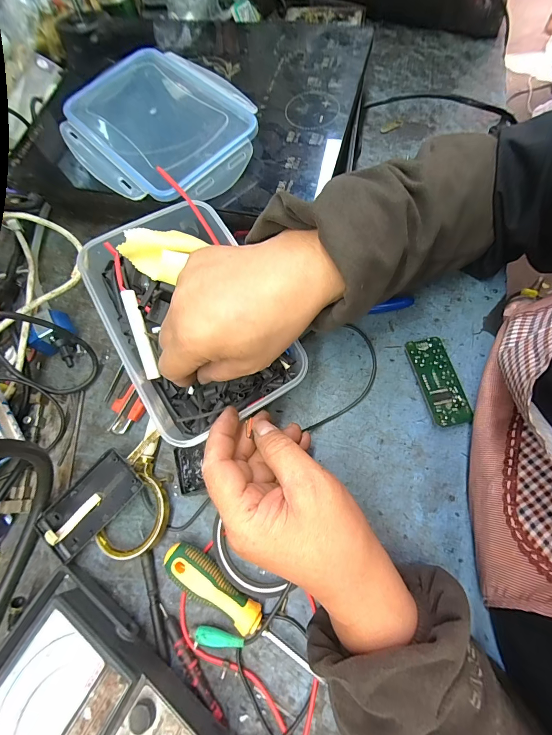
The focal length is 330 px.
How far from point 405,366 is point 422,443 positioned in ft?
0.245

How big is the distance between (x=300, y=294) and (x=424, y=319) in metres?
0.180

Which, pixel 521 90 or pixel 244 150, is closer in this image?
pixel 244 150

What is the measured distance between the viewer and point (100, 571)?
0.291 m

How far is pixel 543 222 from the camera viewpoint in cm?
25.4

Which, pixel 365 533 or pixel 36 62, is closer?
pixel 365 533

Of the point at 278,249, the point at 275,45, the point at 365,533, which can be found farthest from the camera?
the point at 275,45

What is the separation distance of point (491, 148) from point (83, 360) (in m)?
0.431

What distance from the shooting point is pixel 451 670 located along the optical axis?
0.172 m

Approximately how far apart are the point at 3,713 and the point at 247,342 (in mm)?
310

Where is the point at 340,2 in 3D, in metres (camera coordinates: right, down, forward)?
(0.098, -0.551, 0.499)

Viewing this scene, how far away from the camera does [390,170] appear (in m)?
0.249

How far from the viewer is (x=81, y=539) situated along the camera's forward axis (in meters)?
0.289

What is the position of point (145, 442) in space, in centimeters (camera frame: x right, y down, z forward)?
(-12.1, 7.0, 30.6)

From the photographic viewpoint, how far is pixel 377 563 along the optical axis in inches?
7.93

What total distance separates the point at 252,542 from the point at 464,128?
53.4cm

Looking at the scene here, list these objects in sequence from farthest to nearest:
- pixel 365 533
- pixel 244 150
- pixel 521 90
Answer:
pixel 521 90 > pixel 244 150 > pixel 365 533

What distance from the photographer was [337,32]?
403 mm

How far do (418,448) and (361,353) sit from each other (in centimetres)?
10.3

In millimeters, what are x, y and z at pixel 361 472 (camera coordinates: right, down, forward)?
(77, 94, 297)

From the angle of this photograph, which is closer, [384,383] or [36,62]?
[384,383]

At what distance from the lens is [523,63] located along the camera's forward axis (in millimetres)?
1659

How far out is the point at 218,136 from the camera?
0.313 m
